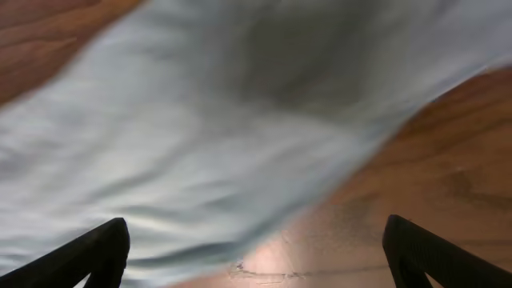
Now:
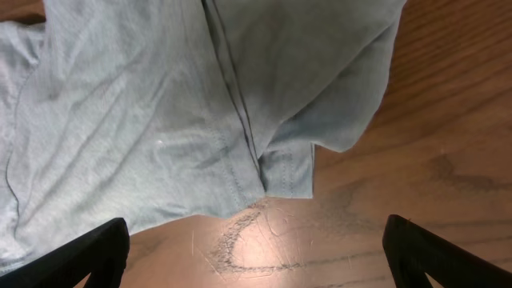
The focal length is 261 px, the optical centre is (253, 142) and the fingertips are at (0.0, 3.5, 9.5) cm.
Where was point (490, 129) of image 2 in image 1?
[509, 148]
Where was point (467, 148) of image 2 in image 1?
[485, 166]
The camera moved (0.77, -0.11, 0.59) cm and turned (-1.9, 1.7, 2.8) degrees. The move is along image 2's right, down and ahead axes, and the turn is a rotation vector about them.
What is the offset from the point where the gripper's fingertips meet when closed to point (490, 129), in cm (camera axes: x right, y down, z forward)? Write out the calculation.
Same point in image 1: (509, 148)
Lens distortion: small
With the camera's turn undone = (509, 148) rotated by (1.9, -1.7, -2.8) degrees = (494, 127)
Shift in x = 494 - 490 = 4 px, too small to triangulate
Depth ≈ 16.9 cm
Right of the camera ≈ 15.6 cm
Down from the camera ≈ -0.9 cm
Offset = (right, down, depth) - fingertips = (15.6, -0.9, 16.9) - (0.0, 3.5, 9.5) = (15.6, -4.4, 7.4) cm
Between the fingers? no
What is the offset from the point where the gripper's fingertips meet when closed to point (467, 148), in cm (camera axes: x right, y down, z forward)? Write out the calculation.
Same point in image 1: (485, 166)
Lens distortion: small
With the camera's turn undone = (485, 166) rotated by (1.9, -1.7, -2.8) degrees = (472, 146)
Shift in x = 472 - 467 = 5 px, too small to triangulate
Depth ≈ 17.3 cm
Right of the camera ≈ 14.4 cm
Down from the camera ≈ 0.4 cm
Offset = (right, down, depth) - fingertips = (14.4, 0.4, 17.3) - (0.0, 3.5, 9.5) = (14.4, -3.1, 7.8) cm
Between the fingers? no
